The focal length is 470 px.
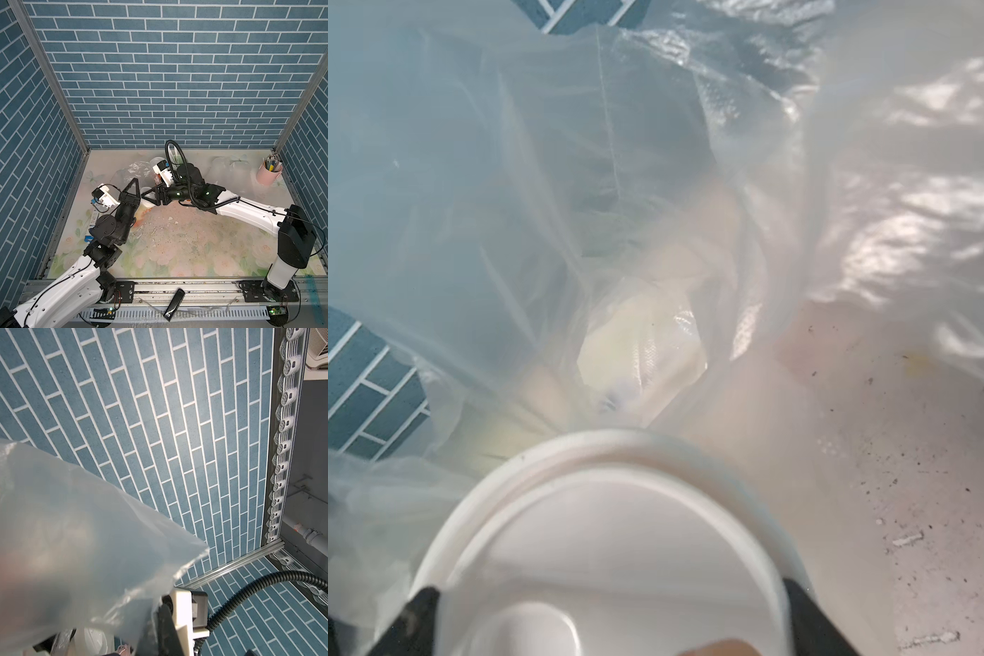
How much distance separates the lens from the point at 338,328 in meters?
0.463

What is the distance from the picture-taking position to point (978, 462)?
29.0cm

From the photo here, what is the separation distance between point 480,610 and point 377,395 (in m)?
0.533

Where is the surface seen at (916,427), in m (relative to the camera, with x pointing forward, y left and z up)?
(0.313, -0.156, -0.057)

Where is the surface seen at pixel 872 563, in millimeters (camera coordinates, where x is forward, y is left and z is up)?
(291, -121, -126)

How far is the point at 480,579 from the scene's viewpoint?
0.081 meters

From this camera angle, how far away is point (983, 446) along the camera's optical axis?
11.54 inches

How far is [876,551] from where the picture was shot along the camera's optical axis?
293 millimetres

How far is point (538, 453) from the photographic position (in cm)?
9.0

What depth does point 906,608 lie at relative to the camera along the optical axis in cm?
27.3

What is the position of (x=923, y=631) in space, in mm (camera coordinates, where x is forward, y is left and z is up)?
(266, -136, -147)

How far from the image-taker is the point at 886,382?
1.090 ft

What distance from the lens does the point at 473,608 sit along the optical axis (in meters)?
0.080
